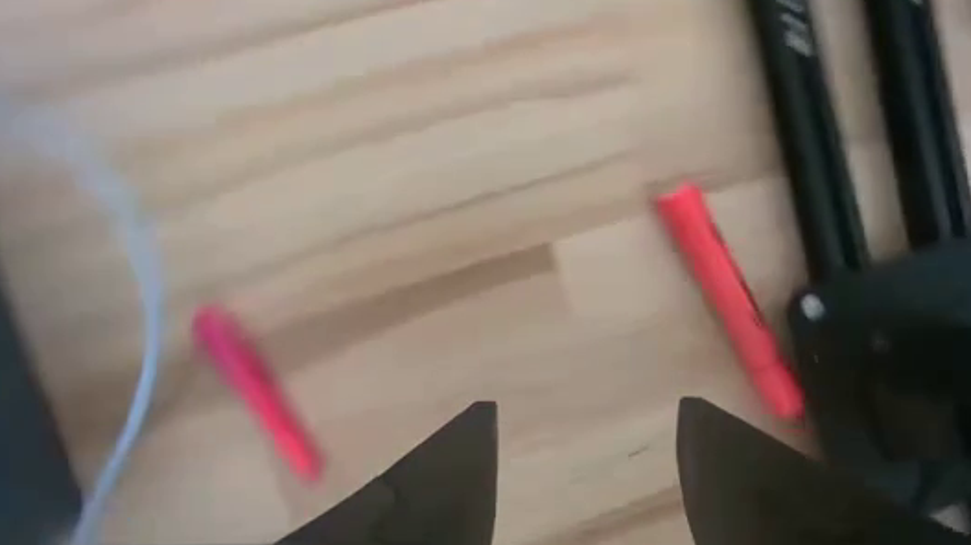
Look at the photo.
- Which of the red marker seen at [728, 302] or the pink marker seen at [257, 391] sits with a smaller gap to the image's upper border?
- The red marker
- Splitting the photo down the middle, which half would be safe to throw away if the red marker seen at [728, 302] is needed, right or left?
- Left
- After mirroring the image left-to-right, would the pink marker seen at [257, 391] sit to the left or right of the red marker seen at [728, 302]?
- Right
- To slide the pink marker seen at [257, 391] away from the centre of the photo, which side of it should you push on, right or left?
- Right
